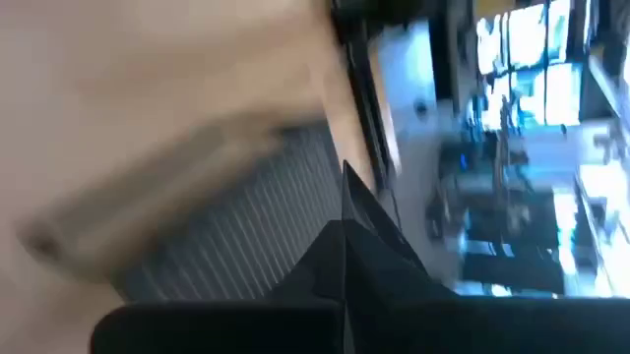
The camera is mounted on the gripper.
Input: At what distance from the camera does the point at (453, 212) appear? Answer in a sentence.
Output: The point at (453, 212) sits about 4.51 m away.
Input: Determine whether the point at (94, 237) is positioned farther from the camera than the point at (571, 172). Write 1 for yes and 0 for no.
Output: 0
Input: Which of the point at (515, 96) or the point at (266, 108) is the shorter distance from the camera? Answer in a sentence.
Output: The point at (266, 108) is closer.
